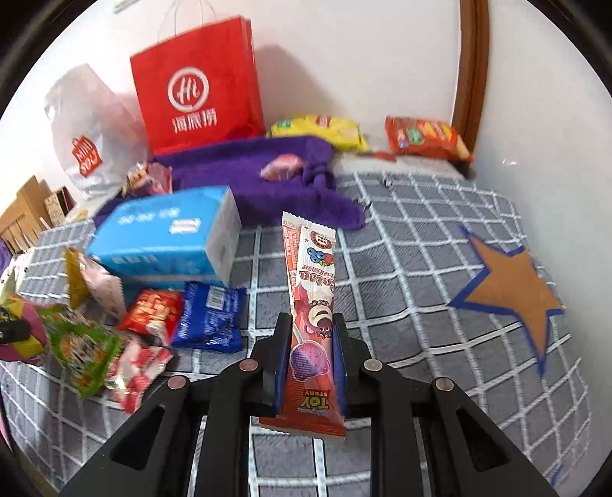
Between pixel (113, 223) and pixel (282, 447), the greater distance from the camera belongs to pixel (113, 223).
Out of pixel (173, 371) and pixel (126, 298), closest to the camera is pixel (173, 371).
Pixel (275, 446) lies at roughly 10.8 centimetres from the camera.
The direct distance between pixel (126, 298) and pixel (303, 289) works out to 19.8 centimetres.
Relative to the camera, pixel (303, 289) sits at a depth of 11.8 centimetres.
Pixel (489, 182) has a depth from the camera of 40.1 centimetres.
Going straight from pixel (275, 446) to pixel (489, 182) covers 59.2 centimetres.
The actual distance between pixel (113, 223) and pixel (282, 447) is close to 24.8 centimetres.
